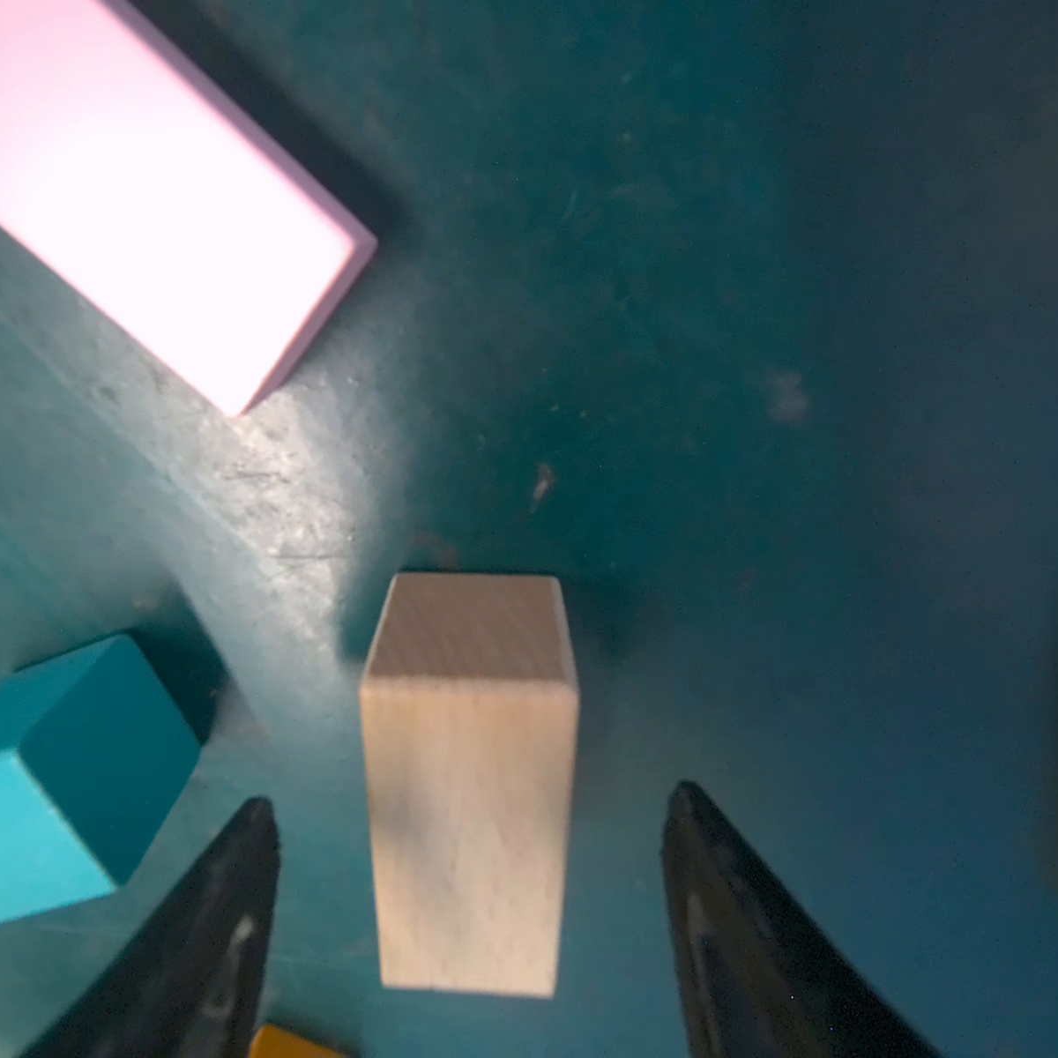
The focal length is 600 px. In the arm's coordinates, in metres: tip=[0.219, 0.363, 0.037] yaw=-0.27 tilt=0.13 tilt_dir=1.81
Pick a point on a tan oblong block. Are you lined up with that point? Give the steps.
Tan oblong block: pixel (469, 689)
Where the gripper would land: (449, 829)
Offset right in the picture ≈ 0.002 m
Offset up in the picture ≈ 0.029 m
Picture right, in the arm's axes = (cos(yaw), sin(yaw)) = (cos(-0.27), sin(-0.27)) = (0.964, -0.267)
Picture up, in the arm's axes = (-sin(yaw), cos(yaw)) = (0.267, 0.964)
Move = offset right × picture right + offset up × picture up = 0.002 × (0.964, -0.267) + 0.029 × (0.267, 0.964) = (0.010, 0.027) m
Goal = tip + move = (0.219, 0.363) + (0.010, 0.027) = (0.229, 0.390) m
Length of the move = √(0.010² + 0.027²) = 0.029 m
Lined up (within 0.02 m)? 0.029 ≥ 0.02, so no
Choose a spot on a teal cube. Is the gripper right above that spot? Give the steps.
Teal cube: pixel (28, 806)
Where the gripper would land: (449, 829)
Offset right in the picture ≈ -0.064 m
Offset up in the picture ≈ 0.006 m
Picture right, in the arm's axes = (cos(yaw), sin(yaw)) = (cos(-0.27), sin(-0.27)) = (0.964, -0.267)
Picture up, in the arm's axes = (-sin(yaw), cos(yaw)) = (0.267, 0.964)
Move = offset right × picture right + offset up × picture up = -0.064 × (0.964, -0.267) + 0.006 × (0.267, 0.964) = (-0.060, 0.023) m
Goal = tip + move = (0.219, 0.363) + (-0.060, 0.023) = (0.159, 0.386) m
Length of the move = √((-0.060)² + 0.023²) = 0.064 m
Lined up (within 0.02 m)? 0.064 ≥ 0.02, so no
